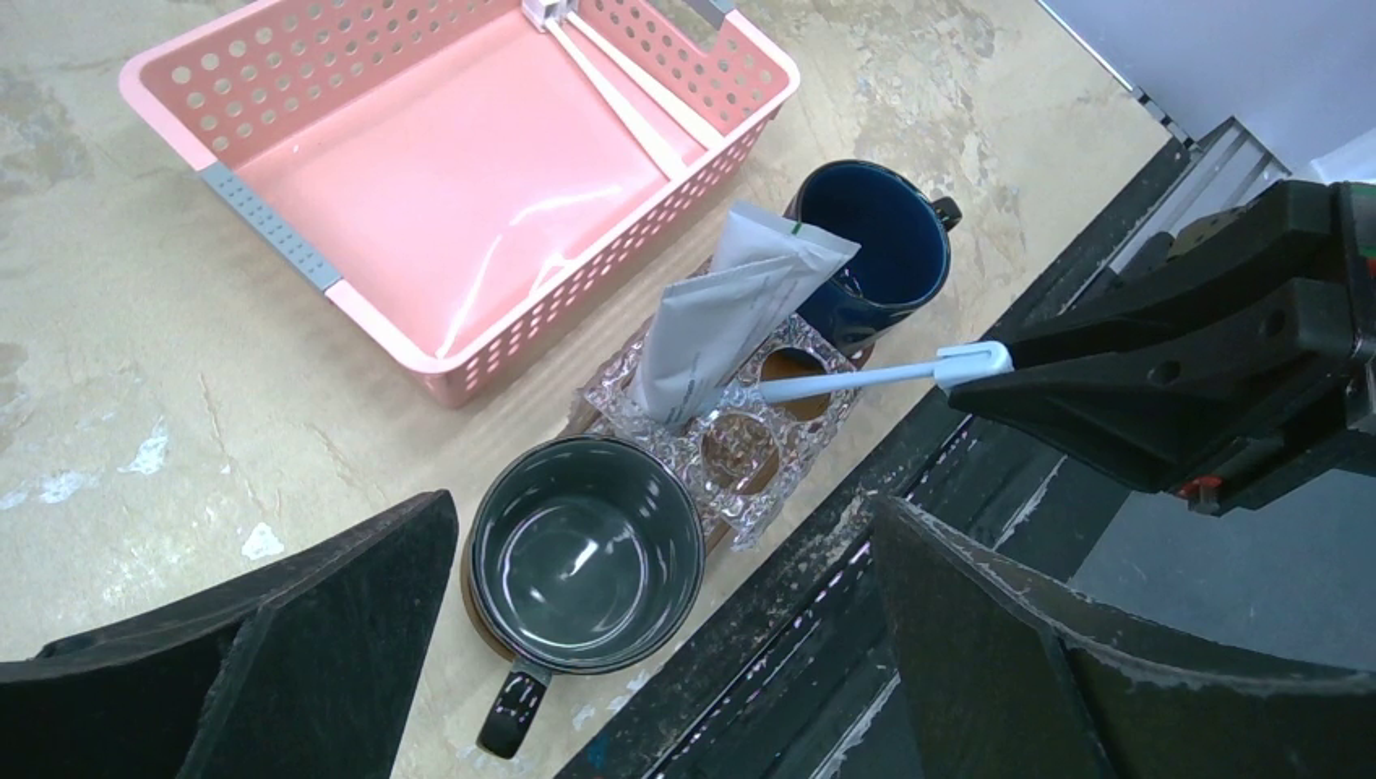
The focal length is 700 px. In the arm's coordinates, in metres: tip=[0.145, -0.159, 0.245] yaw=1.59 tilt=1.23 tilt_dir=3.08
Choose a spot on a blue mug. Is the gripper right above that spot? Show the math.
Blue mug: pixel (857, 198)
Spot straight below the gripper: (576, 600)
Offset right in the picture ≈ 0.136 m
Offset up in the picture ≈ 0.214 m
Picture right, in the arm's axes = (cos(yaw), sin(yaw)) = (cos(1.59), sin(1.59)) = (-0.019, 1.000)
Picture up, in the arm's axes = (-sin(yaw), cos(yaw)) = (-1.000, -0.019)
Move = offset right * picture right + offset up * picture up = 0.136 * (-0.019, 1.000) + 0.214 * (-1.000, -0.019) = (-0.217, 0.132) m
New position = tip + move = (0.145, -0.159) + (-0.217, 0.132) = (-0.072, -0.027) m
Distance to move = sqrt((-0.217)^2 + 0.132^2) = 0.254 m
Lined up (within 0.02 m)? 0.254 >= 0.02, so no
